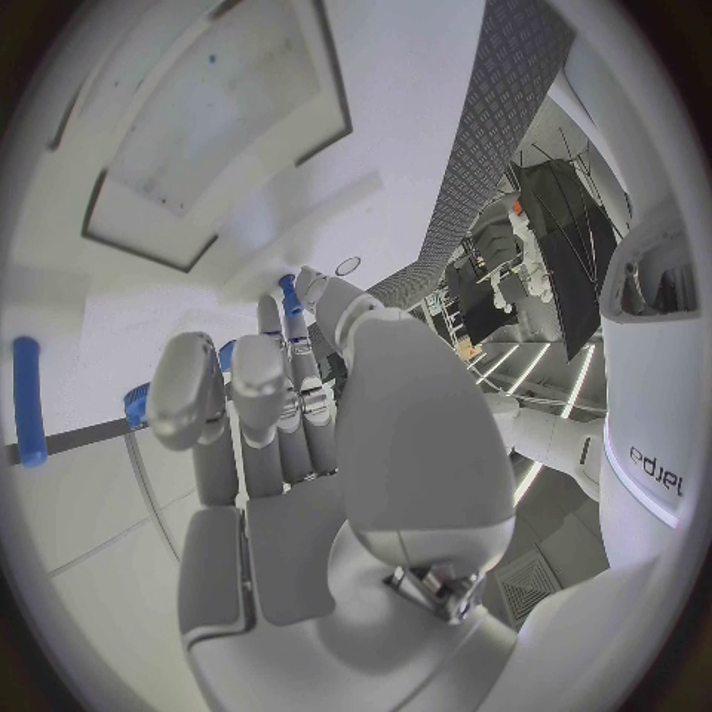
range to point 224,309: 0.115 m.
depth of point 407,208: 0.118 m.
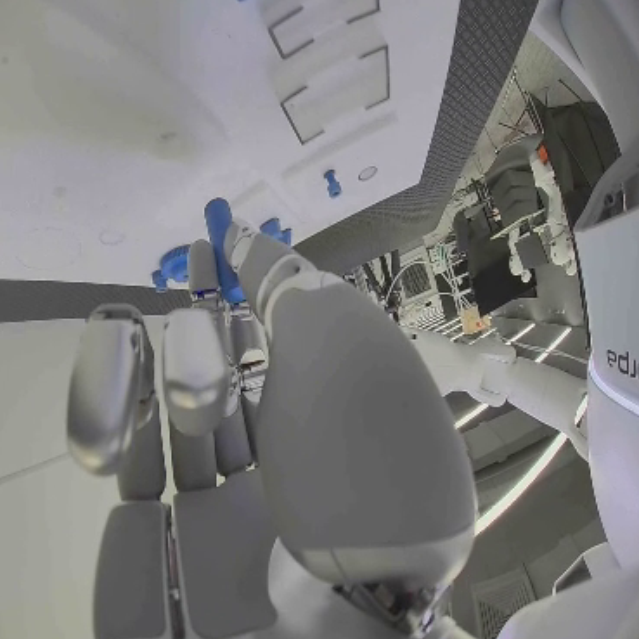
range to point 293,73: 0.107 m.
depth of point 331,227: 0.351 m.
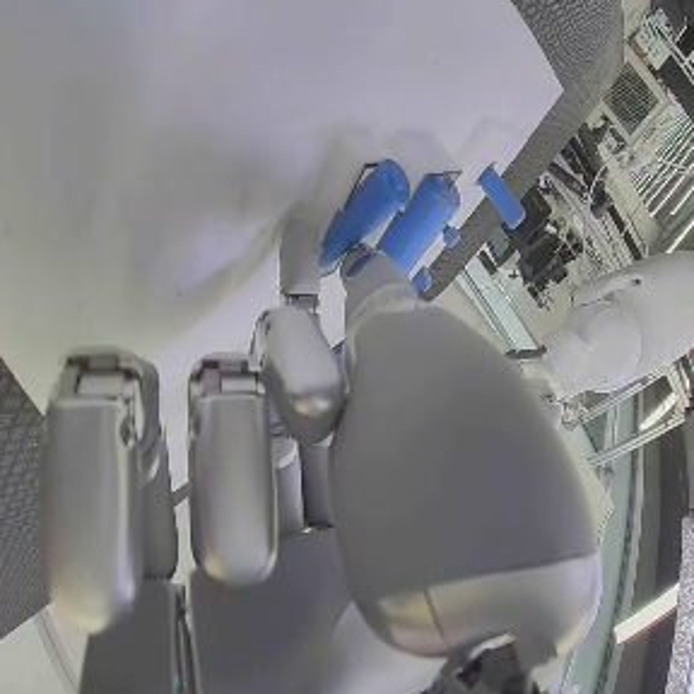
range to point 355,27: 0.070 m.
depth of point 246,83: 0.064 m.
